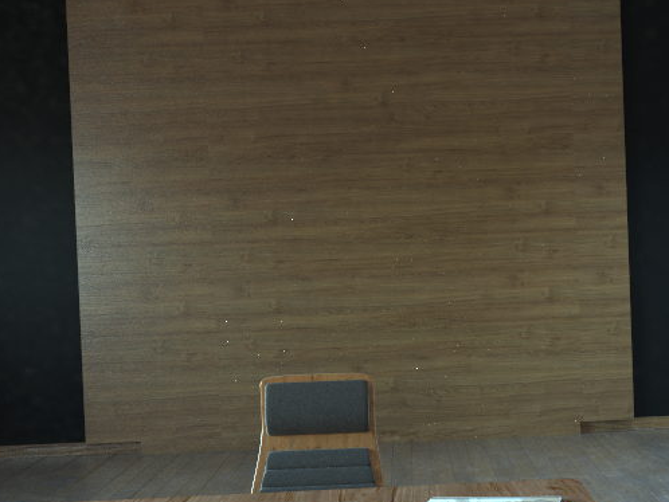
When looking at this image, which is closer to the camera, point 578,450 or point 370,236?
point 578,450

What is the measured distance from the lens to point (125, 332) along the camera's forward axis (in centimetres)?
974

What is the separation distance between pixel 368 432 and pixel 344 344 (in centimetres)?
546

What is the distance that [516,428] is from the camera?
31.3ft

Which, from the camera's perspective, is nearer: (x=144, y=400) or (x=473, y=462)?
(x=473, y=462)

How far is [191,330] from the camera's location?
31.9 feet

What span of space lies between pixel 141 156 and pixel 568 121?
3.44m

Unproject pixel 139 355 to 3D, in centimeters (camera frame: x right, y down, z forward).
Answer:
(-155, 84, 973)

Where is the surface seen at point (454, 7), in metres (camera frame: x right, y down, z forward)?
(0.97, -1.97, 9.60)

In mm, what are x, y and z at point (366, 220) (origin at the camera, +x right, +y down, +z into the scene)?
(258, -243, 9634)

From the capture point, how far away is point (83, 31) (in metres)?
9.76

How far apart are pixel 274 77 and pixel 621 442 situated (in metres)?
3.99

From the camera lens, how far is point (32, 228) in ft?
32.4

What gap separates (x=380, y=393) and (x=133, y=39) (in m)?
3.45

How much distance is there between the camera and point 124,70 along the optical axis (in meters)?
9.74

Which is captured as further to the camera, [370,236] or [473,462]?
[370,236]

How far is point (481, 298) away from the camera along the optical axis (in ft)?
31.4

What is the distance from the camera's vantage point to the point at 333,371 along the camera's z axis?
9646 mm

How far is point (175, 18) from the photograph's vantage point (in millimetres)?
9723

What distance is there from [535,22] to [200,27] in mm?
2682

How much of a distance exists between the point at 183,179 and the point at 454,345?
2552mm
